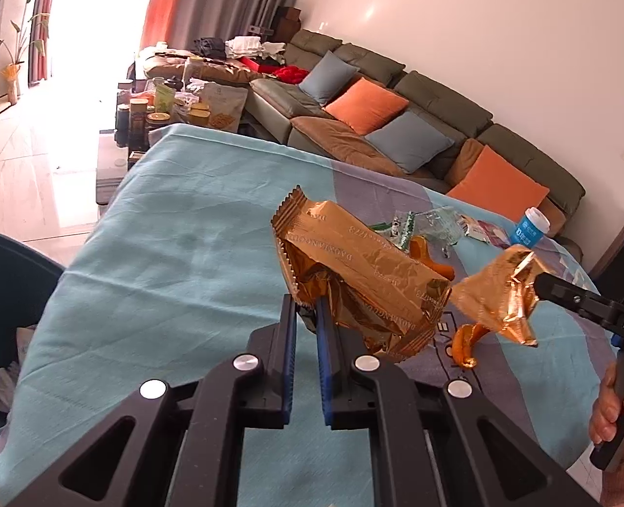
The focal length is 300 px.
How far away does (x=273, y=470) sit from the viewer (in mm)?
121

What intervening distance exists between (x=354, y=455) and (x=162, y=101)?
1.160 m

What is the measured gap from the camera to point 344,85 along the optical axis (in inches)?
76.88

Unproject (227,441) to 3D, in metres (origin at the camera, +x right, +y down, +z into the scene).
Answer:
(-0.017, 0.041, 0.053)

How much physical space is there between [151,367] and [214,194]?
17.1cm

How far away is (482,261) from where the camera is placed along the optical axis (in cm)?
37.4

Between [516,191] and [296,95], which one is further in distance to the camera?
[296,95]

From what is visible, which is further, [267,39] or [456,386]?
[267,39]

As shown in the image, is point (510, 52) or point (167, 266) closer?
point (167, 266)

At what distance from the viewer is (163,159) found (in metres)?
0.282

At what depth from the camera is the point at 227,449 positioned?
5.1cm

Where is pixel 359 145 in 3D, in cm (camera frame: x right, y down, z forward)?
(26.5, -59.1, 157.6)

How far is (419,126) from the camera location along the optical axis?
1.565 m

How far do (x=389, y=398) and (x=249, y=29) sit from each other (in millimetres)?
3876

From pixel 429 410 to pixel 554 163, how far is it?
5.774 feet

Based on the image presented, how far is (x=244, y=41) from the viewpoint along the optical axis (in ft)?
7.721

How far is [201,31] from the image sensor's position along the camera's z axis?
2.590 m
